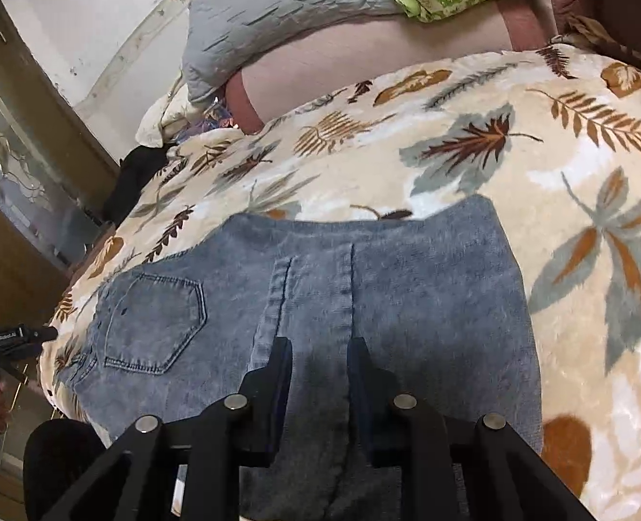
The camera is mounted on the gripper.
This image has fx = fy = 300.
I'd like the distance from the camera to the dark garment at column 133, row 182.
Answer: 31.5in
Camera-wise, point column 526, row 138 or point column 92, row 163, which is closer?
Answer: Point column 526, row 138
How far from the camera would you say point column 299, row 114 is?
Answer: 22.6in
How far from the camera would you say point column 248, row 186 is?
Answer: 16.7in
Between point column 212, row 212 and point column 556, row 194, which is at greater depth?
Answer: Point column 212, row 212
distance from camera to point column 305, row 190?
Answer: 13.4in
